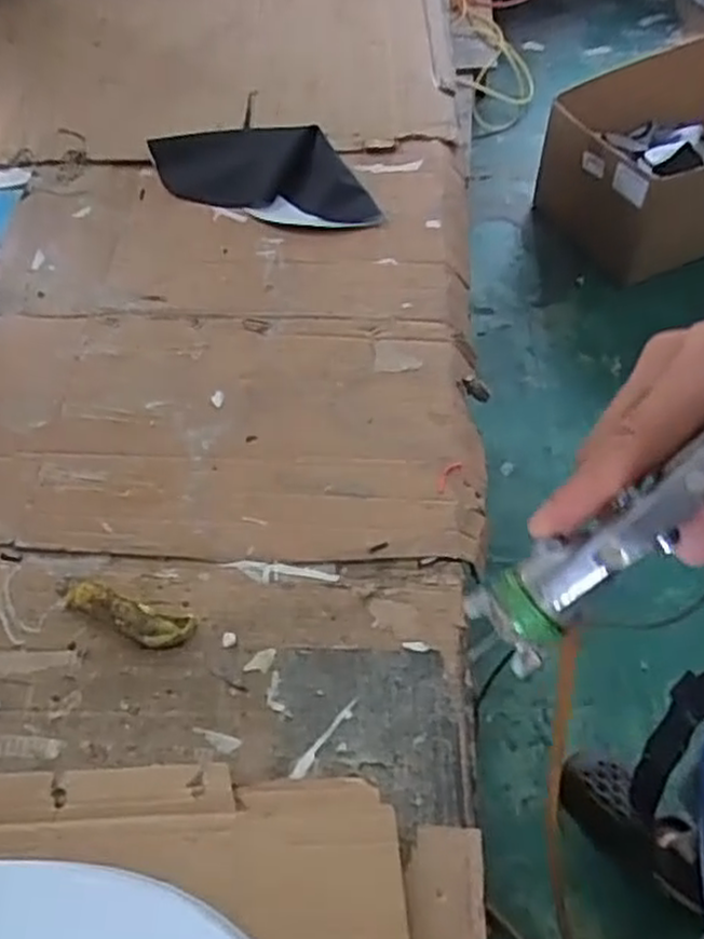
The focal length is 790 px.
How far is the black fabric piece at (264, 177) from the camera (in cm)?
120.4
